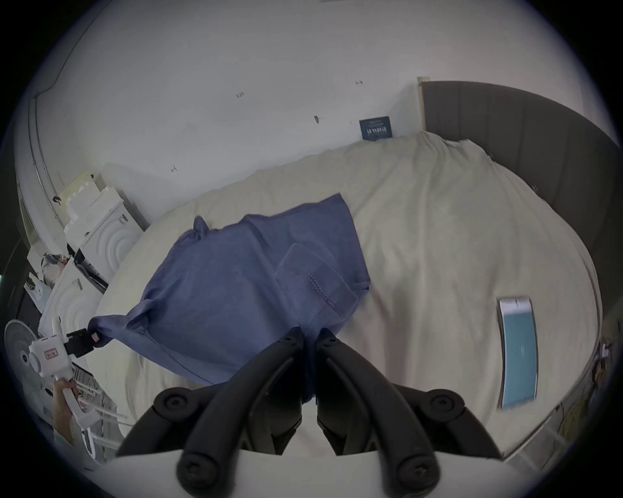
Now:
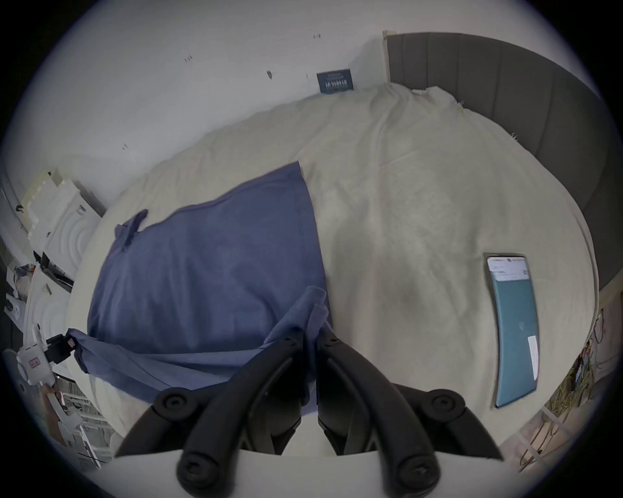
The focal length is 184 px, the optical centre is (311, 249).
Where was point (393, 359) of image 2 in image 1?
[433, 370]
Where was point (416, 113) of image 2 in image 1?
[452, 170]
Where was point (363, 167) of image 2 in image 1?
[413, 229]
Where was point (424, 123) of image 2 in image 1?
[459, 182]
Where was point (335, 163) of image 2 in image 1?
[391, 223]
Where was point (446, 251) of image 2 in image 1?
[471, 296]
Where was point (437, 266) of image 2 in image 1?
[464, 307]
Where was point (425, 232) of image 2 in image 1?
[457, 283]
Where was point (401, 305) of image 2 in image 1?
[439, 334]
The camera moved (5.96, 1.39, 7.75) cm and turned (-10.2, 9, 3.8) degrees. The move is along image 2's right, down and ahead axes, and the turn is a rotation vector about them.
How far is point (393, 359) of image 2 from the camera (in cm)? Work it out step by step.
Match in image 1: (433, 370)
Lens distortion: too large to triangulate
Estimated depth ≈ 12.6 cm
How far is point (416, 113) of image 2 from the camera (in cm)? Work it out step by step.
Match in image 1: (452, 170)
Lens distortion: too large to triangulate
Estimated depth ≈ 31.4 cm
